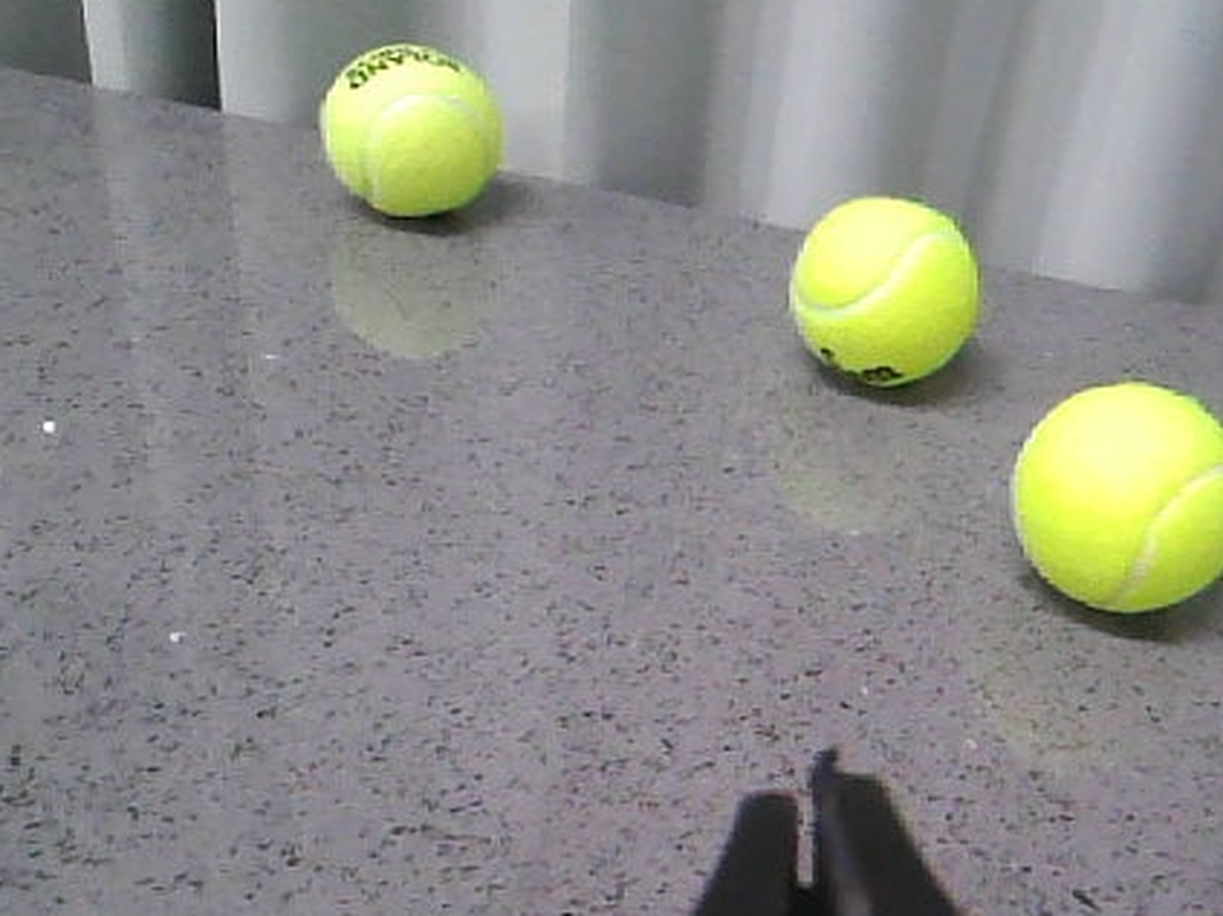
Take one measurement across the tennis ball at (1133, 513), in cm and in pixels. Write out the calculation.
True span ≈ 6.4 cm
Edge pixels: (1110, 385), (1150, 607)
Apparent span = √((1150 − 1110)² + (607 − 385)²) = 226 px
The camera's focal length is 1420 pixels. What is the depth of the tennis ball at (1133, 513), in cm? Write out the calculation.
Distance = focal length × true span ÷ apparent span = 1420 × 6.4 ÷ 226 = 40.2 cm
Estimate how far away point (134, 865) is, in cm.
30.0
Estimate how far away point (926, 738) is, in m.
0.367
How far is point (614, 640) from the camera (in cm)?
38.1
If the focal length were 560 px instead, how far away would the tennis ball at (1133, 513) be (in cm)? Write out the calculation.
Distance = focal length × true span ÷ apparent span = 560 × 6.4 ÷ 226 = 15.9 cm
